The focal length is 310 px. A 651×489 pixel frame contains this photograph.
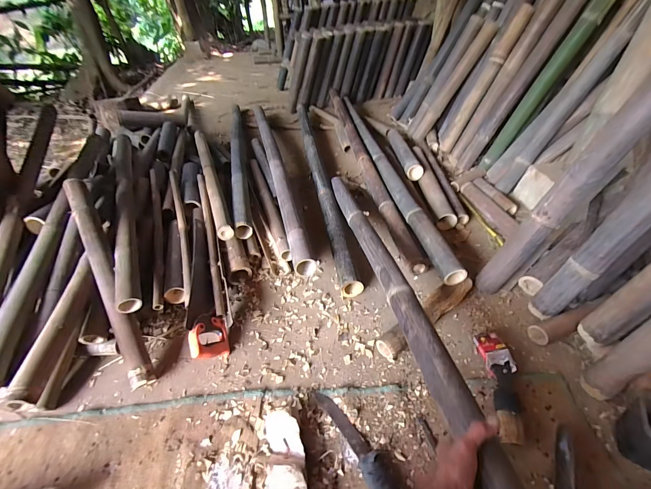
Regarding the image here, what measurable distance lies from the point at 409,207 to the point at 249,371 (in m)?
0.76

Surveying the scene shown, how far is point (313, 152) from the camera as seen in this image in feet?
5.00

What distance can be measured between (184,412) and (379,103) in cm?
217.9

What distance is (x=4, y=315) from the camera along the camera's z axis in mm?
762

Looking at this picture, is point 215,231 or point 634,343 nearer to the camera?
point 634,343

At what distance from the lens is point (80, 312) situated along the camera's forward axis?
2.514 ft

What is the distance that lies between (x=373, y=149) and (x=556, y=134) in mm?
726

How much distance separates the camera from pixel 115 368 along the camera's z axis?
0.80 m

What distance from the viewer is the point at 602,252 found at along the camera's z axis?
2.342 feet

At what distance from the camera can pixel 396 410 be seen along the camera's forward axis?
70.1 cm

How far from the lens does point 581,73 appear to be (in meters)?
1.01

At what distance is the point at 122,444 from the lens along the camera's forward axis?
0.66 metres

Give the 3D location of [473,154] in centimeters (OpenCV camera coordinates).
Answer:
(68.9, -41.7, 142.2)

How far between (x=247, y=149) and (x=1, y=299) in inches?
46.72

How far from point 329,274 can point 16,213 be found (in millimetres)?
932

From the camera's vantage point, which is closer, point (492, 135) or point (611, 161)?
point (611, 161)

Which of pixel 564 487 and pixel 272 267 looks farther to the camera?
pixel 272 267

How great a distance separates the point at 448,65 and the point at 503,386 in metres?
1.57

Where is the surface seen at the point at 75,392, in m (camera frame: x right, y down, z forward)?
(-0.616, 0.366, 0.755)

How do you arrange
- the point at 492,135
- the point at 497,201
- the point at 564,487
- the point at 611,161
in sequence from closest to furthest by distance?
the point at 564,487 < the point at 611,161 < the point at 497,201 < the point at 492,135

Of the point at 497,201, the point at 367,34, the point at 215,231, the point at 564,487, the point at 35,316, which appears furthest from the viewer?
the point at 367,34

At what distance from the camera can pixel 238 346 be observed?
0.83 metres

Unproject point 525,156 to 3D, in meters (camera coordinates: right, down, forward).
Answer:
(0.779, -0.342, 1.190)
